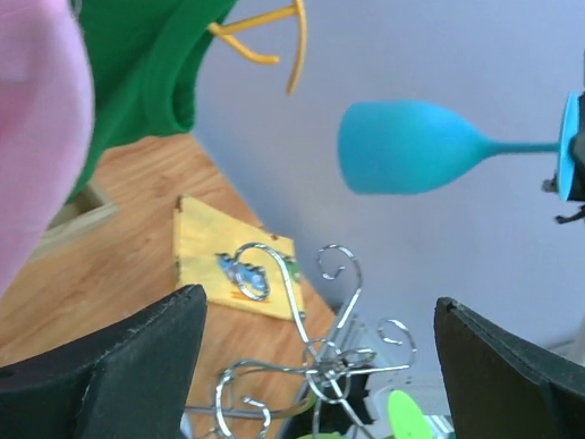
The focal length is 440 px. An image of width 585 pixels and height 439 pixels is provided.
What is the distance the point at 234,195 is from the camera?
92.2 centimetres

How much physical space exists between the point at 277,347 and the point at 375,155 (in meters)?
0.531

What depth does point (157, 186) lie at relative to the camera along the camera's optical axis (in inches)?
30.78

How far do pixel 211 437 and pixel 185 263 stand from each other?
0.267m

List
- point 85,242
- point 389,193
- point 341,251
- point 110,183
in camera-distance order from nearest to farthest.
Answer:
point 389,193
point 85,242
point 110,183
point 341,251

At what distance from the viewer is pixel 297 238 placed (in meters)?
1.000

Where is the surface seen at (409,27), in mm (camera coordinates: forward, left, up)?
(735, -194, 317)

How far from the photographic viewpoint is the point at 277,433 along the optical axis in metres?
0.704

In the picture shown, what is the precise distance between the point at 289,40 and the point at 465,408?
810 millimetres

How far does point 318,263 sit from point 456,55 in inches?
20.03

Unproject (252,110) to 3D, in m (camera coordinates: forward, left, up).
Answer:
(0.911, 0.080, 0.219)

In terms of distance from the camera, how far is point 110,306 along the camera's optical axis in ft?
2.011

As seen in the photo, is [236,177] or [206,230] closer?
[206,230]

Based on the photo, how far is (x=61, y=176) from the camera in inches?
8.99

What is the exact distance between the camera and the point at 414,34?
736 millimetres

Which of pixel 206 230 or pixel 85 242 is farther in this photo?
pixel 206 230

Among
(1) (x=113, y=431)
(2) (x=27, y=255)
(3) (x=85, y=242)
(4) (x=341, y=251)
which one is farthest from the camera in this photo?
(4) (x=341, y=251)

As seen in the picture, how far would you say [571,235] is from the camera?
2.503 ft

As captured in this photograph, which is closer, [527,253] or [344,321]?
[527,253]

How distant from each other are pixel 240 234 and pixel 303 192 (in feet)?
0.557

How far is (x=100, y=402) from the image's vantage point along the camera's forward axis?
8.0cm

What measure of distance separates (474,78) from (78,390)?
2.554ft

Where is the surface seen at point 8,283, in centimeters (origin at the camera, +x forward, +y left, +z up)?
(28.2, 17.7, -4.0)
